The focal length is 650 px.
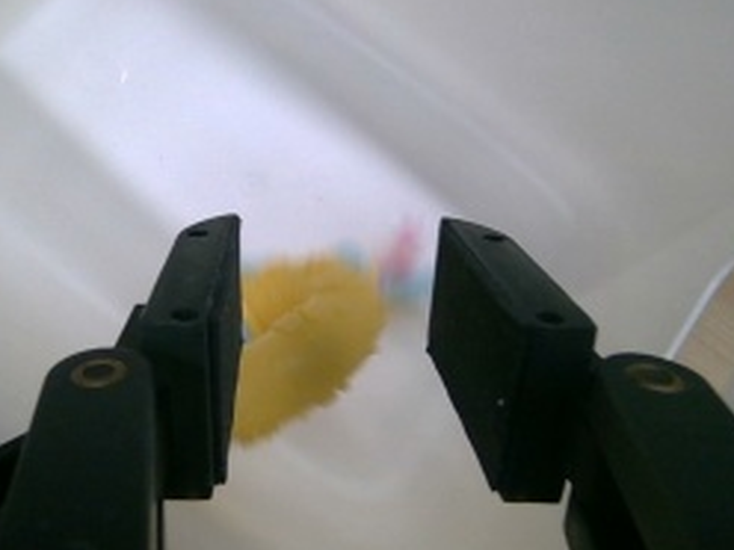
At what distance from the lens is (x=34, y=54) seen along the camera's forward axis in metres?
0.238

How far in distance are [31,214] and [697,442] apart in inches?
9.14

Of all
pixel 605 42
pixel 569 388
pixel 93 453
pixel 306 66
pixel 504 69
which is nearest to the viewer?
pixel 93 453

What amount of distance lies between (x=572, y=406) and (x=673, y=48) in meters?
0.147

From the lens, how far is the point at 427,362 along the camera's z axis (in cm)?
24.9

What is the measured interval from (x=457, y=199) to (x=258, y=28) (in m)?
0.107

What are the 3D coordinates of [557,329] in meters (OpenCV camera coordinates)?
(0.021, 0.006, 0.076)

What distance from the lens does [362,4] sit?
0.820 feet

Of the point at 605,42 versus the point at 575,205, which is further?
the point at 575,205

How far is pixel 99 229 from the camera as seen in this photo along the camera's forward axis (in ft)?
0.772

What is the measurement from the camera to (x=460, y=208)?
0.259m

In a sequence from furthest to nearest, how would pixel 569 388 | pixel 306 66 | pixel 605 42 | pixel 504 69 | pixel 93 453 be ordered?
pixel 306 66
pixel 504 69
pixel 605 42
pixel 569 388
pixel 93 453

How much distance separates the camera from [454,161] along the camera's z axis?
0.260m

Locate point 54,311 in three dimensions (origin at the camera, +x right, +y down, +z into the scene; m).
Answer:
(-0.116, 0.014, 0.228)

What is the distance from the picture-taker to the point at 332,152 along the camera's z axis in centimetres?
25.6

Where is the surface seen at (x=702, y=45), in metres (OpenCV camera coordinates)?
(0.089, -0.062, 0.182)

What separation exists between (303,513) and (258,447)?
27 millimetres

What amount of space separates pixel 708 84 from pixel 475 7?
0.253 feet

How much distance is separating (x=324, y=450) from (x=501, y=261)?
0.534 feet

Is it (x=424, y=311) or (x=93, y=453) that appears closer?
(x=93, y=453)

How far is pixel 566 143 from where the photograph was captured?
0.791 ft

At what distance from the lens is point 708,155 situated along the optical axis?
7.79 inches

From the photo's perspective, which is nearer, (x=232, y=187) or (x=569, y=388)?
(x=569, y=388)
